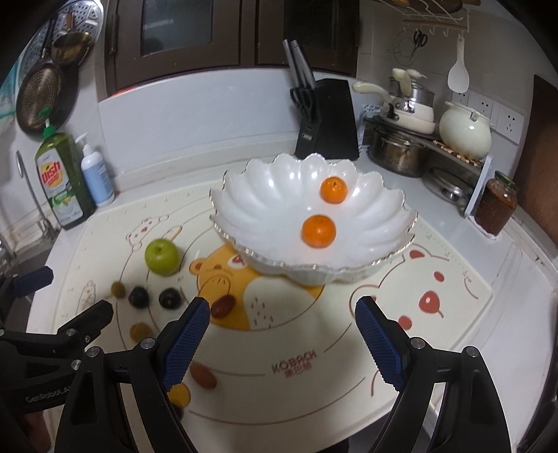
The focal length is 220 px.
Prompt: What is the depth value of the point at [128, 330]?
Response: Roughly 18.9 cm

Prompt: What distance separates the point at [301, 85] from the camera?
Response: Roughly 41.5 cm

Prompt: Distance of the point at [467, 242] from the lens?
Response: Roughly 32.4 cm

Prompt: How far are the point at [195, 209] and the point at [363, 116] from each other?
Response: Roughly 54.0 cm

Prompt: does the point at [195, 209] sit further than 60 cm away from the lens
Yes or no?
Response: No

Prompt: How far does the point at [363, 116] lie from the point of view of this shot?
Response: Roughly 53.8 cm

